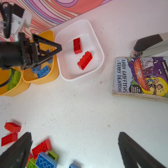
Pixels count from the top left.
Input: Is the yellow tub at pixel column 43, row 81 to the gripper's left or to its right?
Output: Left, I think.
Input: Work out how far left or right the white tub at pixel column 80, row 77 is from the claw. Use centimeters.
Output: It's 2.3 cm right.
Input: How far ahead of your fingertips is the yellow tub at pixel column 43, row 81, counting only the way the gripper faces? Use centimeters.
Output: 30.0 cm or so.
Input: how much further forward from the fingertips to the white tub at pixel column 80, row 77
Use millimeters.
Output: Around 220 mm forward.
